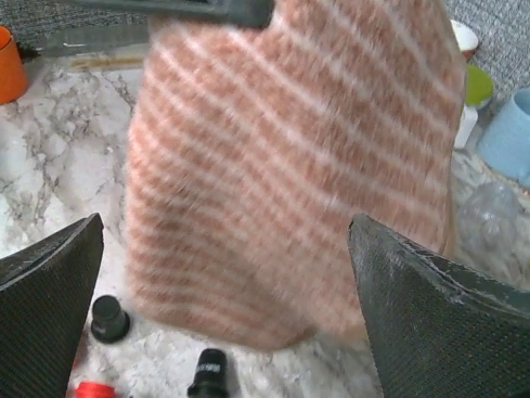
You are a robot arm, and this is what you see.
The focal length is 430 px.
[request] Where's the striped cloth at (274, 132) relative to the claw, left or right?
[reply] right
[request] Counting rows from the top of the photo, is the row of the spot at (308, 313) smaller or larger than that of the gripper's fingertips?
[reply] larger
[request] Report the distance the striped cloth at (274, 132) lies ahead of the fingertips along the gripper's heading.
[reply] 27 mm
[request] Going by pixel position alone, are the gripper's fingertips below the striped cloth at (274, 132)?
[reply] yes
